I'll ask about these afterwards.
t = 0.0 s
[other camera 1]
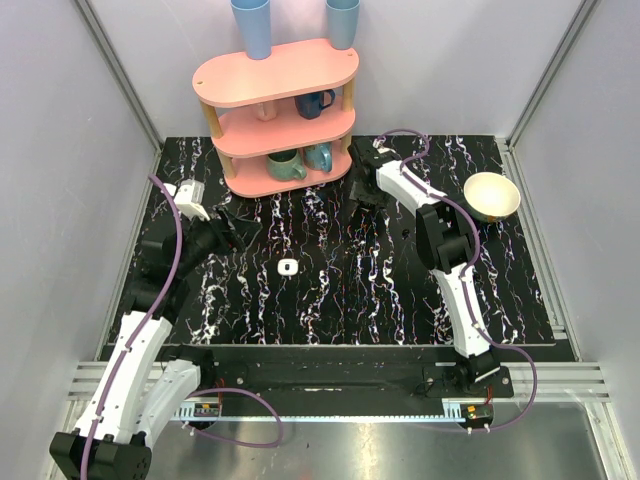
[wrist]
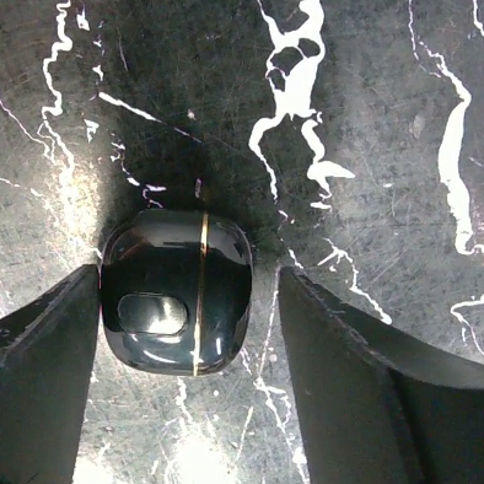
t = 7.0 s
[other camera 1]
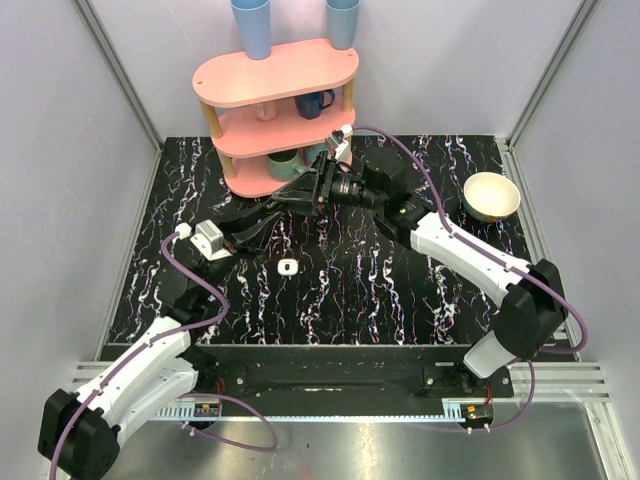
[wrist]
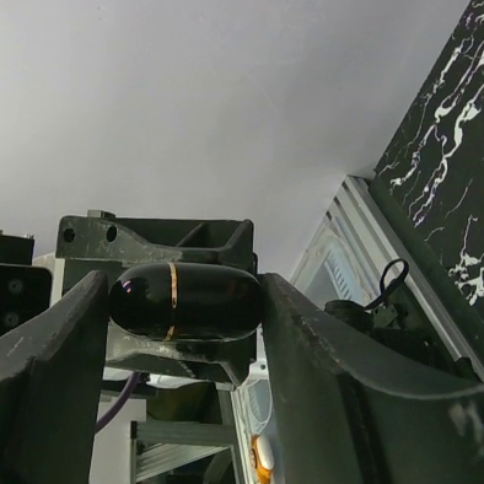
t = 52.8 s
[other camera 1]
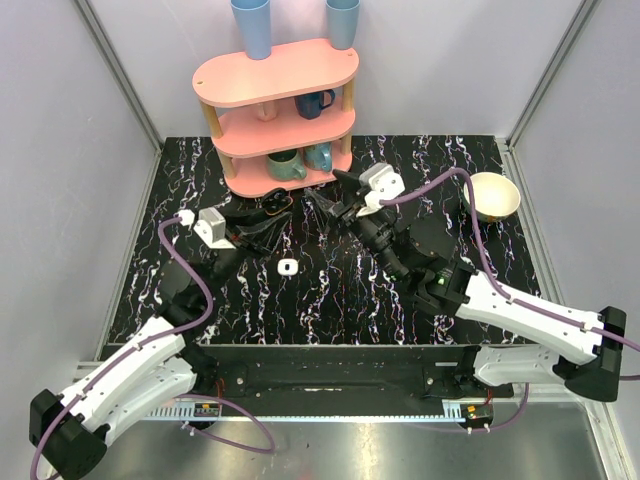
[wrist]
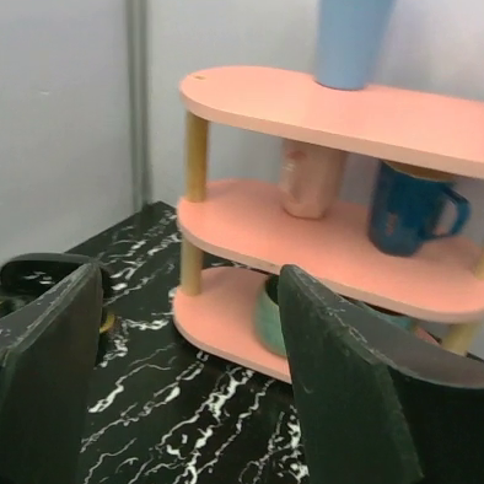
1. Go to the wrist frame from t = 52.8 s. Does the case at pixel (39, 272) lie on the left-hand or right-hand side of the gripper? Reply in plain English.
Left, judging by the image.
